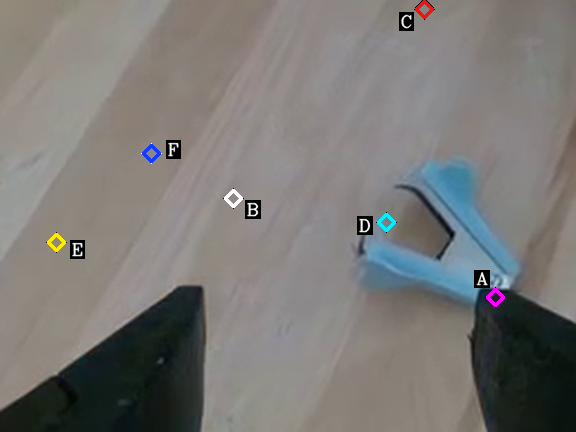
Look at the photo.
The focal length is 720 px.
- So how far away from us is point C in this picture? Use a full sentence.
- As far as I can tell, point C is 31.6 centimeters from the camera.
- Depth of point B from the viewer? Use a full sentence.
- The distance from the camera to point B is 28.9 centimeters.
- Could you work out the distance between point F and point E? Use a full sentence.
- Measured in 3D, the distance from point F to point E is 5.3 centimeters.
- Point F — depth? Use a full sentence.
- In this image, the depth of point F is roughly 30.0 centimeters.
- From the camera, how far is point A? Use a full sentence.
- The z-distance from the camera to point A is 10.3 centimeters.
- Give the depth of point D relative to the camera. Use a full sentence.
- The distance between the lens and point D is 27.9 centimeters.
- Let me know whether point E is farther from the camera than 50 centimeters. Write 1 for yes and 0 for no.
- 0
